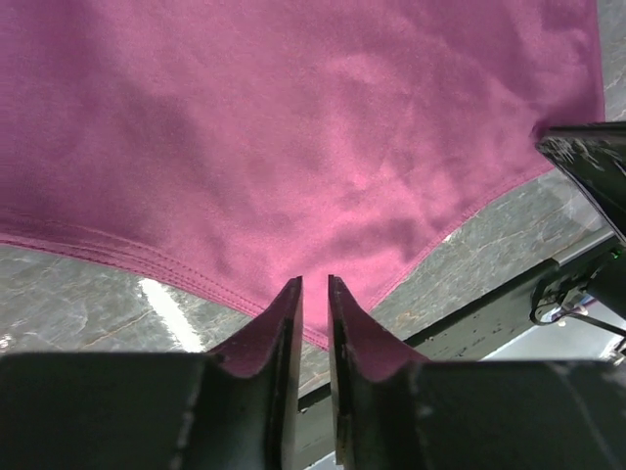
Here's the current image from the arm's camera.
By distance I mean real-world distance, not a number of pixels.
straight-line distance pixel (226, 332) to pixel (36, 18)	6.6 inches
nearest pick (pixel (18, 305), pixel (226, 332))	pixel (18, 305)
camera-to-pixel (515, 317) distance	17.0 inches
